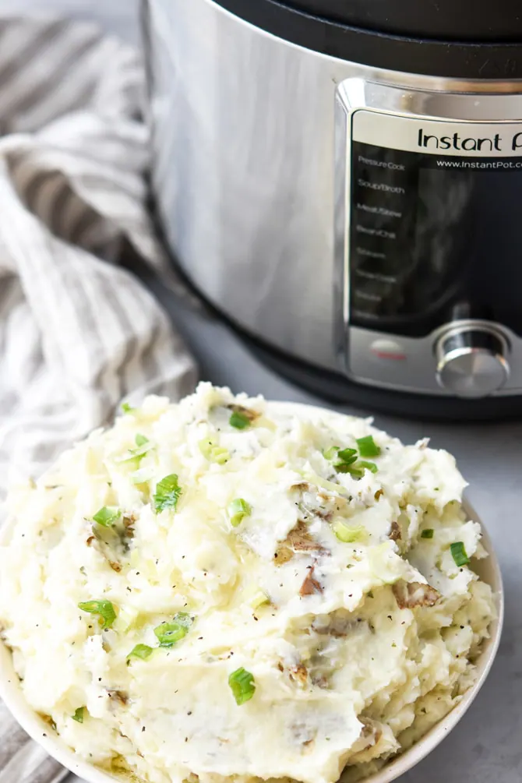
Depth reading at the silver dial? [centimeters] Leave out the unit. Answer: 78.0
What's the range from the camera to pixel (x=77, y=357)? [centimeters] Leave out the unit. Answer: 87.0
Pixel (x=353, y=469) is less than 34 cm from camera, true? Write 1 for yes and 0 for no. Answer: 0
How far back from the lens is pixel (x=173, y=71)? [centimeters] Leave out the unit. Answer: 80.4
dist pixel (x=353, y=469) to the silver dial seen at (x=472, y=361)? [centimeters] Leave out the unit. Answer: 10.0
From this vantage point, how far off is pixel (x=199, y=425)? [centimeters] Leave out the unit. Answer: 73.4
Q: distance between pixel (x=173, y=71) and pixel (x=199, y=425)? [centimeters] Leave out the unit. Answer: 19.0
